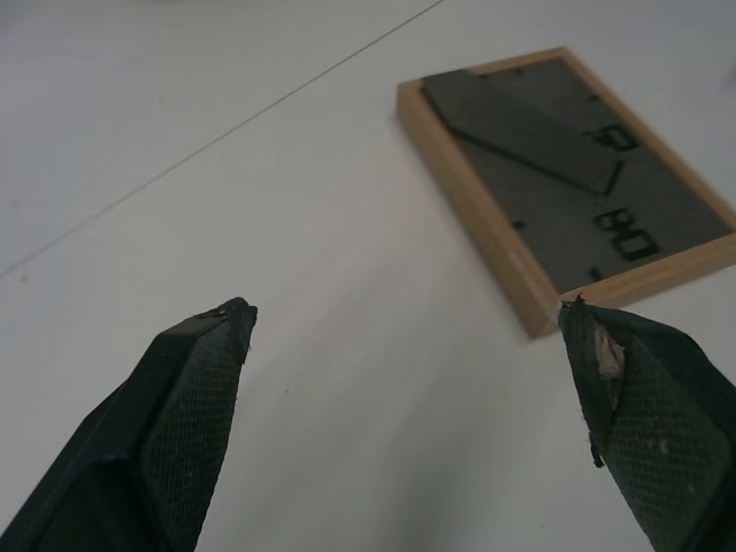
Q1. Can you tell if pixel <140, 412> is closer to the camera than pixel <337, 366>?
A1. yes

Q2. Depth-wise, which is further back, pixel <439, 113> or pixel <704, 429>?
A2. pixel <439, 113>

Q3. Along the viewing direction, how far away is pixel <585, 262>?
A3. Looks like 0.197 m.

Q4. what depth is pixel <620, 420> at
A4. Pixel <620, 420> sits about 0.077 m away.

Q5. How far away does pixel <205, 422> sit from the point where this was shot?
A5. I'd estimate 0.075 m.

